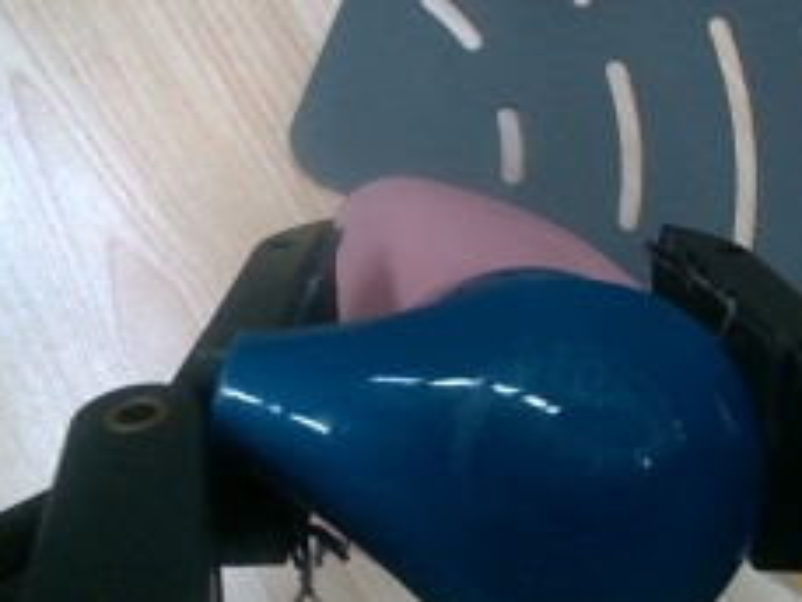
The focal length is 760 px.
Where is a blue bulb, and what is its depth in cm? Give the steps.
Pixel: (509, 428)
Opposite edges: (380, 320), (720, 588)
Apparent size = √((720 - 380)² + (588 - 320)²) = 433 px
Actual size ≈ 4.2 cm
Distance from the camera = focal length · actual size / apparent size = 760 · 4.2 / 433 = 7.4 cm
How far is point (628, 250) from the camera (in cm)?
24.6
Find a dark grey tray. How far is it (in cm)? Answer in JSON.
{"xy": [408, 92], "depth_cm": 24.2}
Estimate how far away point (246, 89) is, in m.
0.238
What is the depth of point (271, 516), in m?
0.078
